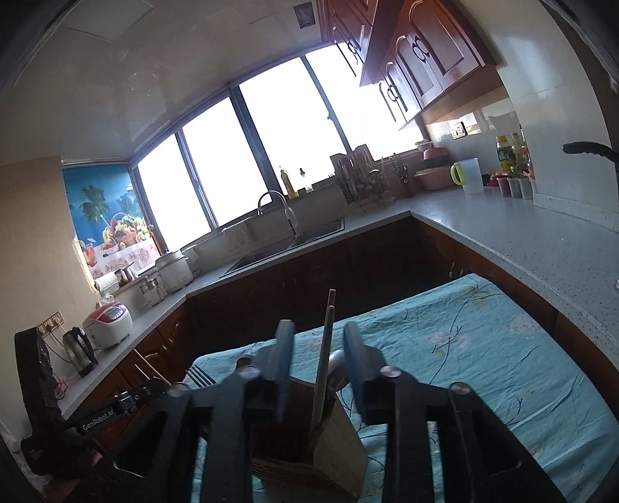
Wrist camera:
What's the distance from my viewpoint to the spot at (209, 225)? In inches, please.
78.8 in

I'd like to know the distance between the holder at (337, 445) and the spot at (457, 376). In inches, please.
8.4 in

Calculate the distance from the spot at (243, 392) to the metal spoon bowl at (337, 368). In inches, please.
4.8 in

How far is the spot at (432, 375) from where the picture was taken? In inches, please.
11.5 in

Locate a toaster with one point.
Not found

